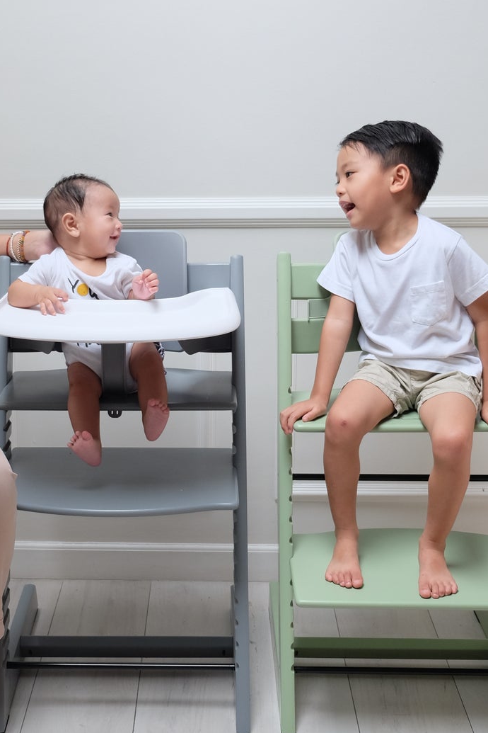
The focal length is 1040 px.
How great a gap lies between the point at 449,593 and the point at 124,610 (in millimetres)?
847

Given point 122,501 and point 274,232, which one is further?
point 274,232

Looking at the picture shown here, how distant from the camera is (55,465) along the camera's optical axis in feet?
6.82

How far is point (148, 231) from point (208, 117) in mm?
389

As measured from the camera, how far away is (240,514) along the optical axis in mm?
2022

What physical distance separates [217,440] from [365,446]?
1.15ft

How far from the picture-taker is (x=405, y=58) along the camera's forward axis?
2.29 metres

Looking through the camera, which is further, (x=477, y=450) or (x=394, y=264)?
(x=477, y=450)

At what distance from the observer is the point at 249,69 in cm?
228

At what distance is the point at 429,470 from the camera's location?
2.56 m

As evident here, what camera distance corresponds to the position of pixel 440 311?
6.56 ft

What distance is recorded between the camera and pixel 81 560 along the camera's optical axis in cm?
255

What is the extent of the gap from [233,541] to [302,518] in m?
0.20

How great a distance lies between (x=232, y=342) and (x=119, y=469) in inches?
13.4

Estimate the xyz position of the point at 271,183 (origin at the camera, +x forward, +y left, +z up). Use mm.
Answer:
(2346, -62, 413)

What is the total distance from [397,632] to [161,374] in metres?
0.86

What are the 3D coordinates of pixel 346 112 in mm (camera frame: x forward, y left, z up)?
(2307, -225, 562)

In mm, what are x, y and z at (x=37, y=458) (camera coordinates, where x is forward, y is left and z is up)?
(2118, 425, -189)

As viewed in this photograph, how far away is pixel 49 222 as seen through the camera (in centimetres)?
199

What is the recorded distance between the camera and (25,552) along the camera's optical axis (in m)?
2.54

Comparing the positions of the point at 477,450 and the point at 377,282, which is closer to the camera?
the point at 377,282
